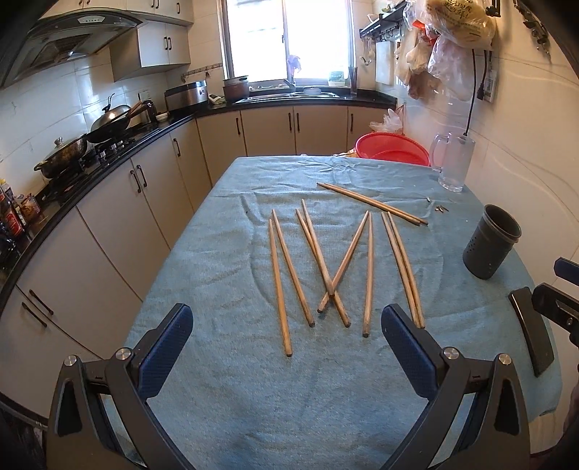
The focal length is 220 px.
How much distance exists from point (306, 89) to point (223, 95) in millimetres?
780

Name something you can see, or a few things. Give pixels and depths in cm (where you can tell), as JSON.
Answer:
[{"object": "blue towel-covered table", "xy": [290, 398], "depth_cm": 18.3}, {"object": "dark perforated utensil holder", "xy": [490, 242]}]

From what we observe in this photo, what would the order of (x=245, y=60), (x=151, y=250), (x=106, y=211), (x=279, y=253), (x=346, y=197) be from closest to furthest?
1. (x=279, y=253)
2. (x=346, y=197)
3. (x=106, y=211)
4. (x=151, y=250)
5. (x=245, y=60)

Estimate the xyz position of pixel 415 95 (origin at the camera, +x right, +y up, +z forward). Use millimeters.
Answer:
(651, 745, 809)

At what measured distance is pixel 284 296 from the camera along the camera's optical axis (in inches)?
10.97

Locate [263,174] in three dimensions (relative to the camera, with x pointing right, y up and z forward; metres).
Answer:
(-0.061, 0.169, 0.539)

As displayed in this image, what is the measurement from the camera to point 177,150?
120.3cm

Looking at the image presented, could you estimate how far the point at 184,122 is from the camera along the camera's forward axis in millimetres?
1224

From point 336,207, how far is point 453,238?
9.55 inches

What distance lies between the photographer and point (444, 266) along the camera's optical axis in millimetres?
293

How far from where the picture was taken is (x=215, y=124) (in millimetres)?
1391

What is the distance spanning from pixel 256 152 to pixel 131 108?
950 mm

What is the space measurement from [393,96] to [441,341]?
1583 mm

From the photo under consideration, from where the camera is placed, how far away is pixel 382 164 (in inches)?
22.48

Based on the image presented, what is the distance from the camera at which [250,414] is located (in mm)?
170

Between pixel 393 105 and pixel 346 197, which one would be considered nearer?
pixel 346 197

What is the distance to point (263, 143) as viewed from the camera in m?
1.48

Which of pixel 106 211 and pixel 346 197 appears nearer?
pixel 346 197
